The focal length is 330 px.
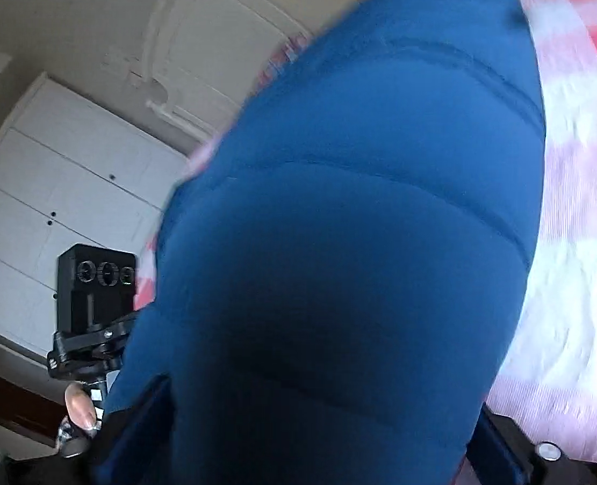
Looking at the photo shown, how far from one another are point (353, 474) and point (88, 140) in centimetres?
233.6

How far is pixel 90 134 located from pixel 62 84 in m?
0.493

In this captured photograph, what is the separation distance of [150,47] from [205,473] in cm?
162.7

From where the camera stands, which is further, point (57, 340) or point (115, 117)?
point (115, 117)

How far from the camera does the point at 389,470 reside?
0.212 feet

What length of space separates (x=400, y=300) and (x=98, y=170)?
2.251 meters

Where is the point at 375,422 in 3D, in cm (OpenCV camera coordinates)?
(1.8, 4.2, 6.7)

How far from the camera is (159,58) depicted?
1.266 metres

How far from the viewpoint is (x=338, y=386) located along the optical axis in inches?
2.77

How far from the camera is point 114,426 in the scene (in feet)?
0.235

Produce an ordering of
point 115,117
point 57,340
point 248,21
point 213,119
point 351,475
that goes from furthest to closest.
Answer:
point 115,117 > point 213,119 > point 248,21 > point 57,340 > point 351,475

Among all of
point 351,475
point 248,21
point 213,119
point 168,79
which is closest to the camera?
point 351,475

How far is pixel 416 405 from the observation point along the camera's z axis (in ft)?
0.223

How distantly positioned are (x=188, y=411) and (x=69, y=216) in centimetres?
221.4

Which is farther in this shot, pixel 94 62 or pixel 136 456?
pixel 94 62

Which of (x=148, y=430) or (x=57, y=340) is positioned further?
(x=57, y=340)

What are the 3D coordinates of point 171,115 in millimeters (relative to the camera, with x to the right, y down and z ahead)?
(-711, -735, 1679)

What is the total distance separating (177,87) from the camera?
144.1cm

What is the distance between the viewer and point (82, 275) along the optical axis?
233 mm

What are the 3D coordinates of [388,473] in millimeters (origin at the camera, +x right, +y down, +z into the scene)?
(22, 56, 64)

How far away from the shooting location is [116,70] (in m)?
1.456

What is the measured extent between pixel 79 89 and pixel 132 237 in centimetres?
113.3

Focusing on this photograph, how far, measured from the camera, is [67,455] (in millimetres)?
57
